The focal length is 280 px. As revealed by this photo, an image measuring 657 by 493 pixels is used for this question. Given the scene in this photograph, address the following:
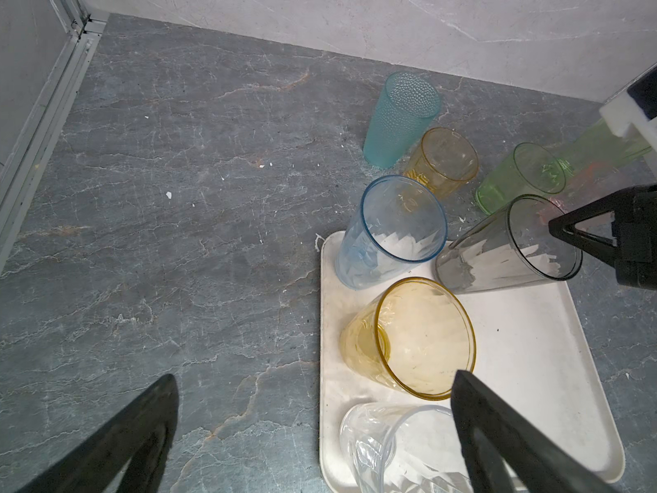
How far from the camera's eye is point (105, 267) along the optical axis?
305mm

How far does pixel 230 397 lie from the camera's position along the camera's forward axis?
0.293 meters

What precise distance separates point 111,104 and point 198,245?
0.247 meters

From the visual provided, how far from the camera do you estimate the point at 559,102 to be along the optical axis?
0.645m

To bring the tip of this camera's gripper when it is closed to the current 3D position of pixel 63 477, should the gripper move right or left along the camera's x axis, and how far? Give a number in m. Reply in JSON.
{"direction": "left", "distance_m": 0.050}

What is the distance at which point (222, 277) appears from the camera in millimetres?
332

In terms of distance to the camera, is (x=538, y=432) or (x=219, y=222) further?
(x=219, y=222)

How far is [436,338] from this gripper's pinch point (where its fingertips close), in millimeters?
201

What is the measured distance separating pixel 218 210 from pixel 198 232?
3.8 centimetres

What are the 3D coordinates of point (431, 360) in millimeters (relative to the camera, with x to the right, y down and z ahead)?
(95, 98, 265)

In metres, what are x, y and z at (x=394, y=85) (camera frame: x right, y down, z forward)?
(0.088, -0.203, 0.367)

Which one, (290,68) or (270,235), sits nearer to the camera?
(270,235)

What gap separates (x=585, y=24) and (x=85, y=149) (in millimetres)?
897

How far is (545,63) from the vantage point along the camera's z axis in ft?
1.997

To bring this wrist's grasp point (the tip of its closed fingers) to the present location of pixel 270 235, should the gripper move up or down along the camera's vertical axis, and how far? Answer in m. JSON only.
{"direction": "up", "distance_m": 0.061}

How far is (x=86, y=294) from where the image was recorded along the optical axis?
0.292 meters

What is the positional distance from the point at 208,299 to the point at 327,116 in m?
0.335

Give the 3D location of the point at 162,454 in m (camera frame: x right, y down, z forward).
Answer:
(-0.052, 0.060, 0.086)

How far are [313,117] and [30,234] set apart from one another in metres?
0.401

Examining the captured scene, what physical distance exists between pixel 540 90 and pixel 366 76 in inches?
18.43

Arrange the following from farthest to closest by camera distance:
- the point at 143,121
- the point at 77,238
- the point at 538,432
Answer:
the point at 143,121
the point at 77,238
the point at 538,432

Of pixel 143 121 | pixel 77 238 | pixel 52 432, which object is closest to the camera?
pixel 52 432

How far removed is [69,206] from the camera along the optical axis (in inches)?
12.49

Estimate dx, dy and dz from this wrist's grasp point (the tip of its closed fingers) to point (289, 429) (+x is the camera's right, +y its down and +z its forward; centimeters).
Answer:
(-3.7, 13.2, 20.0)

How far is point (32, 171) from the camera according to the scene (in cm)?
33.3

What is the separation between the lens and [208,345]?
0.304 meters
